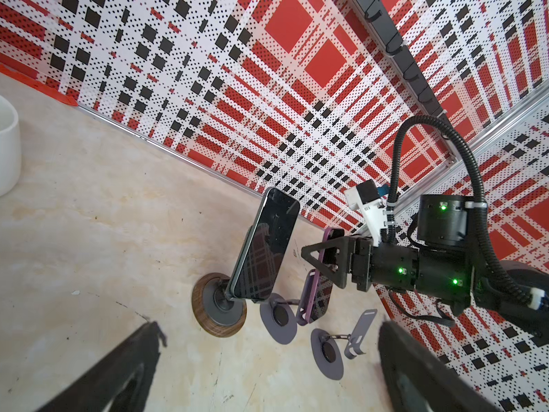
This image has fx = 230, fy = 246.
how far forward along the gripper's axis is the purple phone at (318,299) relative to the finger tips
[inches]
Something like 8.0 in.
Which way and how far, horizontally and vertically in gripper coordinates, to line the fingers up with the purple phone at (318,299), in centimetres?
You'd move 8.2 cm right and 20.8 cm down.
